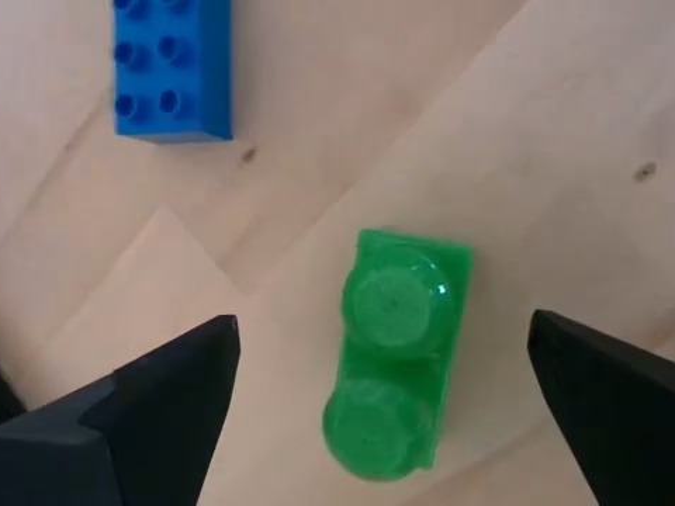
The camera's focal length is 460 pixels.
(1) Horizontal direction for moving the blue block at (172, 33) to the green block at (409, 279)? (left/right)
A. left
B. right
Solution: B
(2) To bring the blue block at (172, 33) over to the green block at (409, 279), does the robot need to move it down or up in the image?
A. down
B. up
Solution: A
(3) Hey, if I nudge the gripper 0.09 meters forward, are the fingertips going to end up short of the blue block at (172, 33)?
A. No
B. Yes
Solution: A
